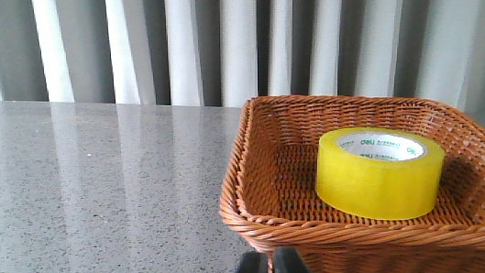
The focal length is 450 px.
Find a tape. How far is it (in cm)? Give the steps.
Position in the image: (376, 173)
Endpoints: (317, 167), (439, 179)
Size in the image = √((439 − 317)² + (179 − 167)²) = 123 px
Real size ≈ 10.6 cm
Distance = focal length × real size ÷ size in the image = 450 × 10.6 ÷ 123 = 38.8 cm
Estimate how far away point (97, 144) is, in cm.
57.5
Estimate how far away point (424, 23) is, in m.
0.738
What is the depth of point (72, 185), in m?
0.457
